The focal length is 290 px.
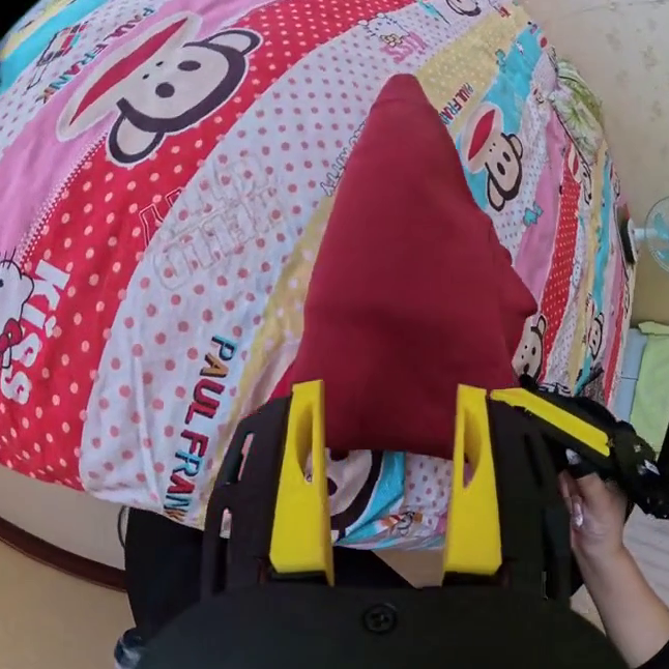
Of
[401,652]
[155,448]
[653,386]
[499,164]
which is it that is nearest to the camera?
[401,652]

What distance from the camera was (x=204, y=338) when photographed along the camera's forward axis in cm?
22.2

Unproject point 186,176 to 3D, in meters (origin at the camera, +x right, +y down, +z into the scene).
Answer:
(-0.126, -0.134, 0.217)

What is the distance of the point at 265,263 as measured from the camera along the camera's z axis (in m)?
0.248

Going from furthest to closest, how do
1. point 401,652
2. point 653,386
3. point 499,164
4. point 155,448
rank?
1. point 653,386
2. point 499,164
3. point 155,448
4. point 401,652

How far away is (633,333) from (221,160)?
7.989ft

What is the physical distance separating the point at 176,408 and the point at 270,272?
0.432 ft

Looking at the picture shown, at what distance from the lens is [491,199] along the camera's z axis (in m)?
0.404

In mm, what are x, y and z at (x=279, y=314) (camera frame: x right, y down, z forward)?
(-47, -18, 251)

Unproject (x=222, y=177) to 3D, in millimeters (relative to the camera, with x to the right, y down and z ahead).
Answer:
(-99, -135, 230)

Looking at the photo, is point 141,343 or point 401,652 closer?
point 401,652

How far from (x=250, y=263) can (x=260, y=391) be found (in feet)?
0.347

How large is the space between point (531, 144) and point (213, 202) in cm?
63.1

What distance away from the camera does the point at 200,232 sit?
223 mm

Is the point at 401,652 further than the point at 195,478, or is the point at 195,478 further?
the point at 195,478

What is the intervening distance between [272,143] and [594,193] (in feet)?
3.472

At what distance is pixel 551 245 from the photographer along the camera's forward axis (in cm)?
49.4

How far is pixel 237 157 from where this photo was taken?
0.234 m

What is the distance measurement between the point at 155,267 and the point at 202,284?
0.131 feet

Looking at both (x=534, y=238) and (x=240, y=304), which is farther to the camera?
(x=534, y=238)

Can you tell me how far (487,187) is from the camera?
0.396 metres

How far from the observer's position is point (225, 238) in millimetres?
232

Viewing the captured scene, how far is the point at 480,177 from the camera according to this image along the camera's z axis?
38.6 centimetres
